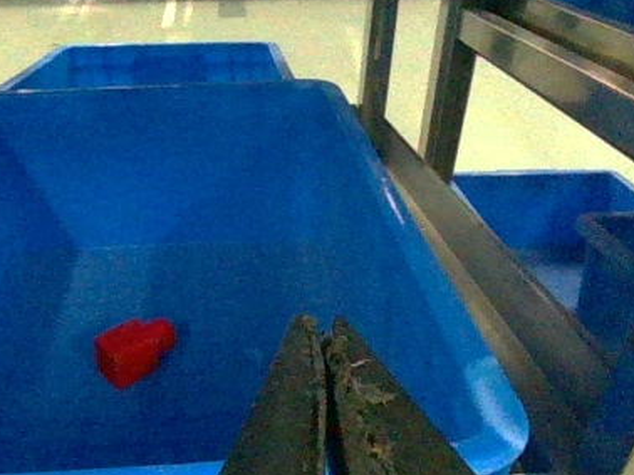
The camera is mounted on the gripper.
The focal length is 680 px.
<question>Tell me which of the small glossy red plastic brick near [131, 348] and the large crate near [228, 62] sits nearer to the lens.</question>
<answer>the small glossy red plastic brick</answer>
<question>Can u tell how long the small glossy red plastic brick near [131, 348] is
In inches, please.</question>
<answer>roughly 2.5 inches</answer>
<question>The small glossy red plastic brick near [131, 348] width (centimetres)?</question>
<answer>roughly 4.3 centimetres</answer>
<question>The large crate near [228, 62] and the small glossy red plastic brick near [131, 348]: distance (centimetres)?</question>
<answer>roughly 62.2 centimetres</answer>
